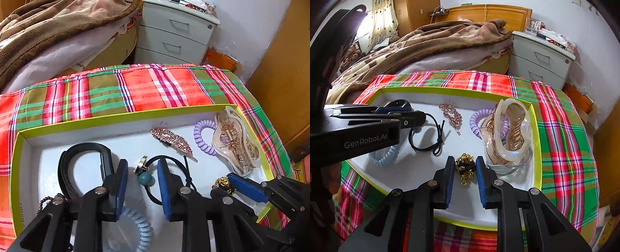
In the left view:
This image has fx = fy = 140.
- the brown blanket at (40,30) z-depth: 234 millimetres
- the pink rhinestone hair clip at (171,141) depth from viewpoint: 157 millimetres
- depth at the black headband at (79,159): 124 millimetres
